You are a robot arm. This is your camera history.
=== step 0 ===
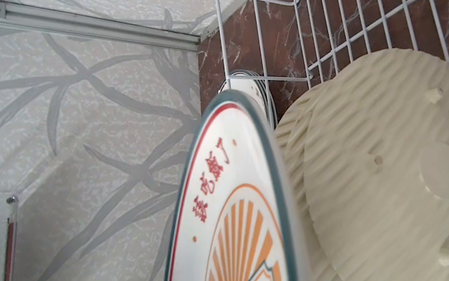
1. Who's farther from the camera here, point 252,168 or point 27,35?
Point 27,35
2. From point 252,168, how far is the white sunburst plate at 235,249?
4.6 cm
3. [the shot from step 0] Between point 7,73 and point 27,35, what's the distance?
7.8 cm
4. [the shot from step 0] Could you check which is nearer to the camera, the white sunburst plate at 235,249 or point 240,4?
The white sunburst plate at 235,249
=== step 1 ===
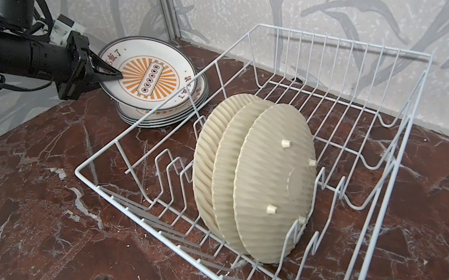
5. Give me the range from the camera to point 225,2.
70.0 cm
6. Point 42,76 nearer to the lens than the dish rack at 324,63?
Yes
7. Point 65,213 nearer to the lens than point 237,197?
No
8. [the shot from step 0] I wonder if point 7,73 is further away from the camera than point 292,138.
Yes
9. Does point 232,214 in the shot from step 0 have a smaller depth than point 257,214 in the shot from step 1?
Yes
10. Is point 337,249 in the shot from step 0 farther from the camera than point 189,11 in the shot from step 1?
No
